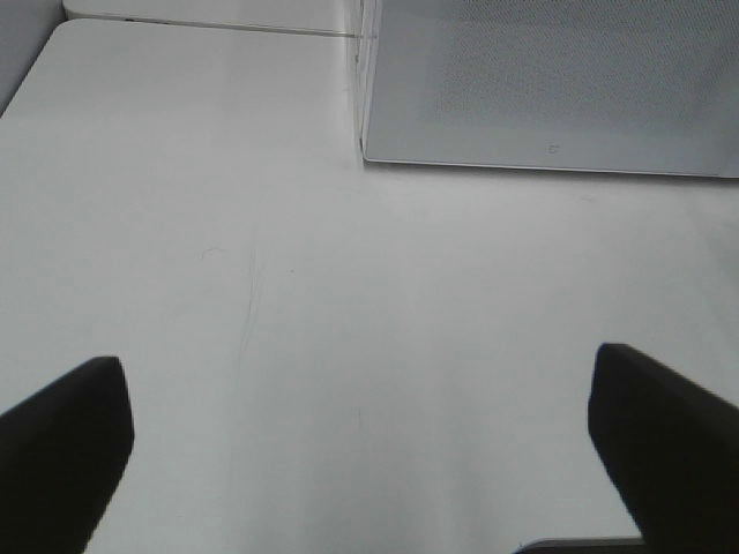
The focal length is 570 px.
Q1. Camera-to-point at column 111, row 45 range?
[A] 23.9 cm
[B] 65.5 cm
[C] 14.5 cm
[D] 39.6 cm
A1. B

Q2. Range to the point at column 278, row 382?
[A] 20.7 cm
[B] 39.6 cm
A2. B

Q3. Say how far the point at column 278, row 382 is from the point at column 564, row 188.
[A] 137.5 cm
[B] 67.4 cm
[C] 33.0 cm
[D] 280.9 cm
A3. C

